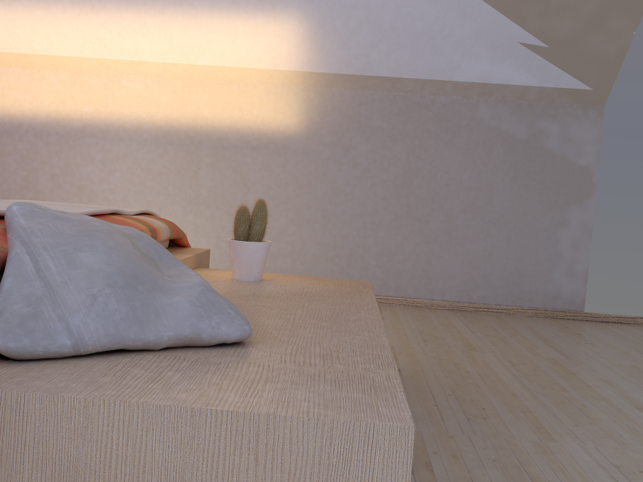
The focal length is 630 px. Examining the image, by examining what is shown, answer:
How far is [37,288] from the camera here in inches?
41.0

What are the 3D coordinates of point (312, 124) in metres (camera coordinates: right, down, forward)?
(-0.05, -0.68, 3.66)

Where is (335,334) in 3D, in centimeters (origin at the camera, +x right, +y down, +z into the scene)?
(3, 20, 134)

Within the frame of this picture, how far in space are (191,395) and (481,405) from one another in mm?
1276

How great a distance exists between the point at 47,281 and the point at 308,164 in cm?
270

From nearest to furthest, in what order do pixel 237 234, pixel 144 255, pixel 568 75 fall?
pixel 144 255 < pixel 237 234 < pixel 568 75

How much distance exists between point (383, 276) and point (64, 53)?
2.25 m

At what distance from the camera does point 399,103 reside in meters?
3.64

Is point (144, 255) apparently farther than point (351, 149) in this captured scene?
No

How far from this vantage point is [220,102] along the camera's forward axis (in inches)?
145

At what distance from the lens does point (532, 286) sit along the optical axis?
367 centimetres

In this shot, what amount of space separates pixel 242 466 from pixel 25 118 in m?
3.49

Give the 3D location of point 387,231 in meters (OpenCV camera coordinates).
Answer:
(0.39, -0.06, 3.68)

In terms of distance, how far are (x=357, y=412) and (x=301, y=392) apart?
0.11 meters

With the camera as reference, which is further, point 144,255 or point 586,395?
point 586,395

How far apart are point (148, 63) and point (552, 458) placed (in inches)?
119

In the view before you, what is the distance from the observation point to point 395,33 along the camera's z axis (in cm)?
337

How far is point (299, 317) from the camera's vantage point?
1496 mm

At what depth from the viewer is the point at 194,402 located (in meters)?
0.84

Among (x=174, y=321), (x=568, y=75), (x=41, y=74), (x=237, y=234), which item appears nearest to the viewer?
(x=174, y=321)

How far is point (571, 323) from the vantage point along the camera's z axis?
352cm

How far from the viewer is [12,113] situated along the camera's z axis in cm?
373

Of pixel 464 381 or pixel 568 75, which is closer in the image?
pixel 464 381
